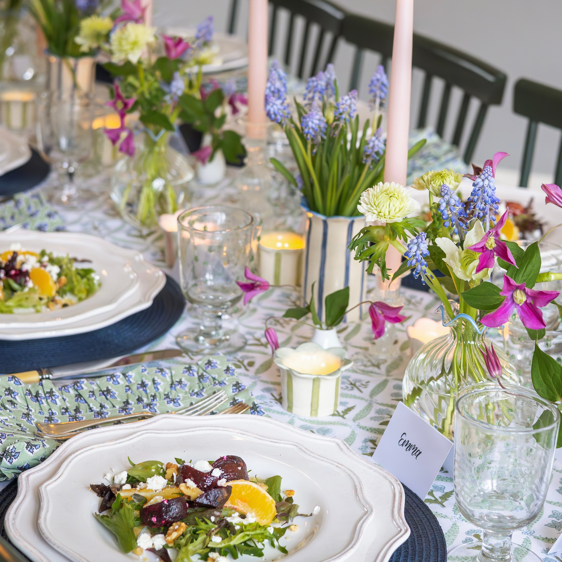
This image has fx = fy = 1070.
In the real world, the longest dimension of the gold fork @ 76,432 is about 0.19 m.
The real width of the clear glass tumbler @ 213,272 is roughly 0.06 m.
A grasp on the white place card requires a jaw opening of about 0.08 m.
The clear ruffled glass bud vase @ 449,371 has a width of 0.10 m.
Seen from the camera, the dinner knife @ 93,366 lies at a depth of 1.06 m.
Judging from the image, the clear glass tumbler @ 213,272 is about 0.15 m long.
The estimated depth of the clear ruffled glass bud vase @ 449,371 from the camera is 0.91 m.
